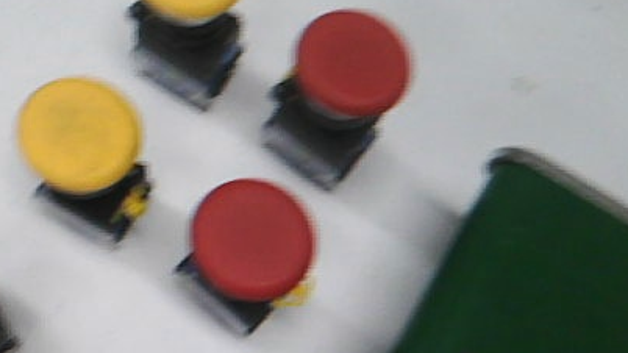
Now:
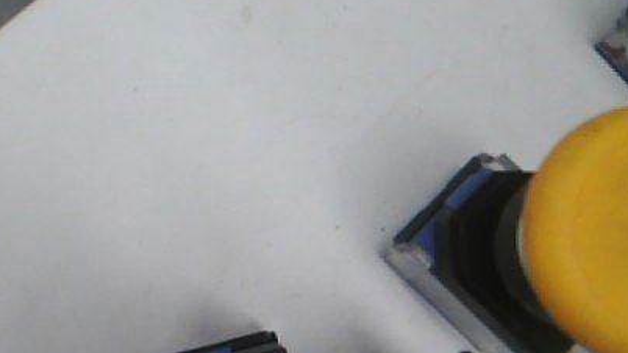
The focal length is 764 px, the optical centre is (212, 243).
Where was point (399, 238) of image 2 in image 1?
[34, 191]
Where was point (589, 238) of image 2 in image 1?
[38, 137]
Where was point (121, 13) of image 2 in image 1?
out of view
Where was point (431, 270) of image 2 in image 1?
[47, 200]
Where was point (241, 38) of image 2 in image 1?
out of view
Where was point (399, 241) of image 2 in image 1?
[34, 193]
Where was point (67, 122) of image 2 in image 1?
out of view
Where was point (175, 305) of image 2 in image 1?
out of view
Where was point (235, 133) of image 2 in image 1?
out of view
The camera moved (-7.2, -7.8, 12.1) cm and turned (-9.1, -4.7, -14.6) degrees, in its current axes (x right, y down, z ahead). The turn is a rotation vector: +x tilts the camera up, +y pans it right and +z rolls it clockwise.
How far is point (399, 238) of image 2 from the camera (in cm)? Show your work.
Match in image 1: (34, 191)
Lens distortion: small
Corrected for the turn = (34, 191) rotated by (9.1, 4.7, 14.6) degrees = (129, 33)
Parallax in x = 129 − 399 = -270 px
Pixels from centre = 129 − 212 = -83 px
Depth = (focal length × move right − pixels from centre × move ahead) ÷ parallax = (764 × (-7.2) − (-83) × 12.1) ÷ (-270) = (-5500.8 − (-1004.3)) ÷ (-270) = -4496.5 ÷ (-270) = 16.7 cm
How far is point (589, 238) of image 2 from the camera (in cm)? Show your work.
Match in image 1: (38, 137)
Lens distortion: small
Corrected for the turn = (38, 137) rotated by (9.1, 4.7, 14.6) degrees = (145, -21)
Parallax in x = 145 − 589 = -444 px
Pixels from centre = 145 − 212 = -67 px
Depth = (focal length × move right − pixels from centre × move ahead) ÷ parallax = (764 × (-7.2) − (-67) × 12.1) ÷ (-444) = (-5500.8 − (-810.7)) ÷ (-444) = -4690.1 ÷ (-444) = 10.6 cm
